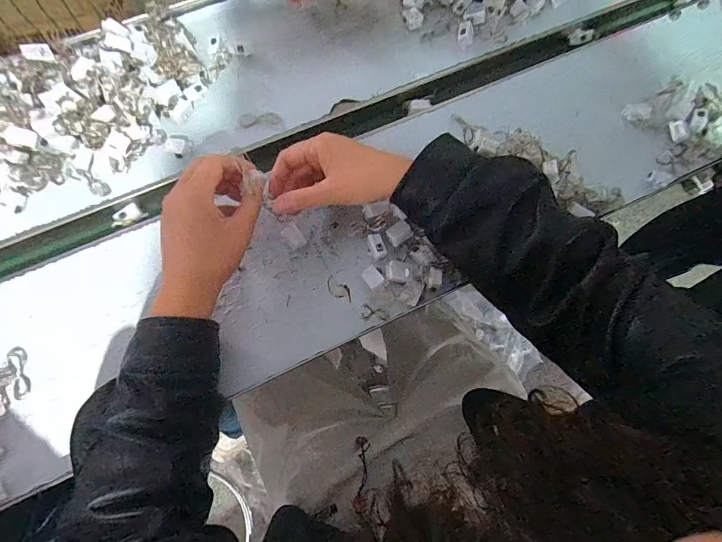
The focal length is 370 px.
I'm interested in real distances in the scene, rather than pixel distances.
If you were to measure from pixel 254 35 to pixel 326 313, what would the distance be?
14.57 inches

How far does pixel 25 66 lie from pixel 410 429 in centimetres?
62.0

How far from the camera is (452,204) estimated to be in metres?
0.380

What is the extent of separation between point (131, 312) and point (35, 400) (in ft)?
0.387

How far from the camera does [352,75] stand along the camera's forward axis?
47.3 centimetres

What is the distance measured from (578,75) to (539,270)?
1.040 ft

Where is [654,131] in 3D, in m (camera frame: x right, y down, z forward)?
(0.360, -0.171, 0.456)

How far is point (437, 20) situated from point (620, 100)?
0.834 feet

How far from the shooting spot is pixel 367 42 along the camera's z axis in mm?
487

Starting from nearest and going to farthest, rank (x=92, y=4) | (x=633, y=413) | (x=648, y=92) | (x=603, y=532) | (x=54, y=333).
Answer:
(x=633, y=413)
(x=603, y=532)
(x=54, y=333)
(x=648, y=92)
(x=92, y=4)

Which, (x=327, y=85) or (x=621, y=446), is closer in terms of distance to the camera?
(x=621, y=446)

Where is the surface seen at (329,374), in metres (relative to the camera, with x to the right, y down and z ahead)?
(-0.049, 0.157, 0.565)

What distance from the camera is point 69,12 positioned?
3.423 feet

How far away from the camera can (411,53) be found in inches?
18.89

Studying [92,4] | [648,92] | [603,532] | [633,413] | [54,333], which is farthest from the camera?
[92,4]

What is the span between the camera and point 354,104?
0.465m

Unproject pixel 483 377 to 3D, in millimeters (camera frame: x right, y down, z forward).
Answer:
(182, 159, 555)

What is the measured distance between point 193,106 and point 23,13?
3.447ft

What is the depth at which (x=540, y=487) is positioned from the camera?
1.260ft

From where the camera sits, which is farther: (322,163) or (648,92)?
(648,92)

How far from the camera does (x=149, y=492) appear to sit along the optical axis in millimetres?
277

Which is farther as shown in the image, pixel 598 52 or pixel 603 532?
pixel 598 52

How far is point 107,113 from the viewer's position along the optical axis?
15.81 inches
